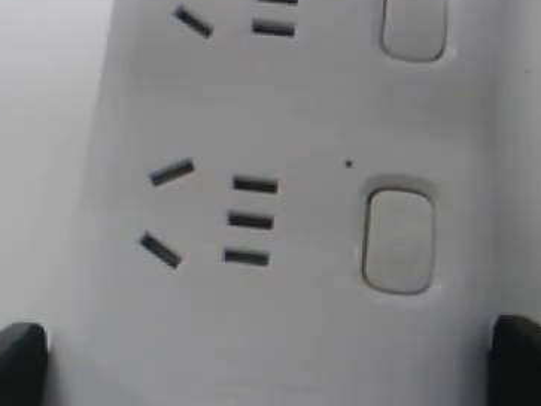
pixel (190, 269) distance to camera	11.9 cm
range pixel (190, 269) to pixel (349, 242)	2.7 cm
pixel (349, 242) camera range	12.1 cm
pixel (134, 272) depth	11.8 cm
depth reading for pixel (131, 339)	11.5 cm
camera depth of pixel (347, 102)	12.8 cm
pixel (441, 9) depth from viewpoint	13.5 cm
pixel (207, 266) camera depth	11.9 cm
